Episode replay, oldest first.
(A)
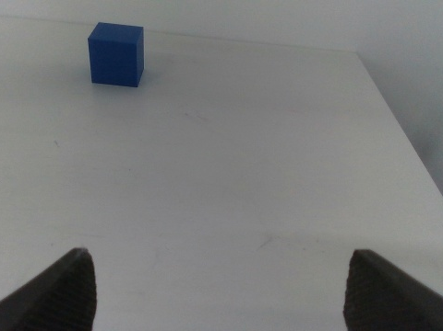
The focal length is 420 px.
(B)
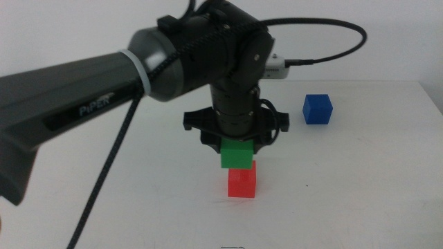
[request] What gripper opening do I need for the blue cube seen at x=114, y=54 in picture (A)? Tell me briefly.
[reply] About 0.060 m.
